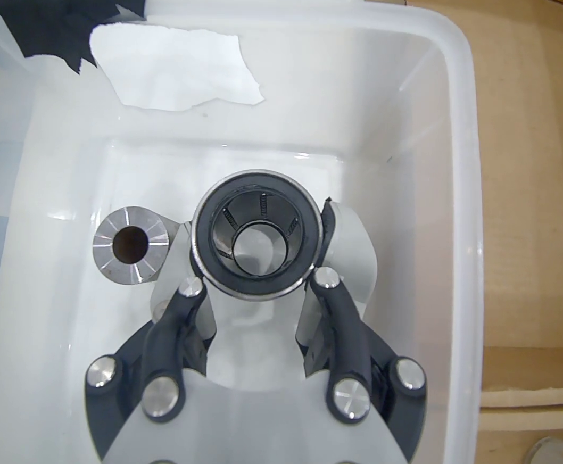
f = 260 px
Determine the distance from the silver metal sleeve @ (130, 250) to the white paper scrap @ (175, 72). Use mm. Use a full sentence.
The actual distance between the silver metal sleeve @ (130, 250) and the white paper scrap @ (175, 72) is close to 88 mm.
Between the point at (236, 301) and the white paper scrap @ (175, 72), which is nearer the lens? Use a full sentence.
Between the point at (236, 301) and the white paper scrap @ (175, 72), the nearer to the camera turns out to be the white paper scrap @ (175, 72).
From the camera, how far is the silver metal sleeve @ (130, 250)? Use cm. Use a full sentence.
The silver metal sleeve @ (130, 250) appears at a camera distance of 12.1 cm.
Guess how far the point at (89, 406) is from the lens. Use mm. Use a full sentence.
The range from the camera to the point at (89, 406) is 60 mm.
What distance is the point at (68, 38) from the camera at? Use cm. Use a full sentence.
Measured from the camera, the point at (68, 38) is 9.2 cm away.
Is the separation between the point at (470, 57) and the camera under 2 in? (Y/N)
N.
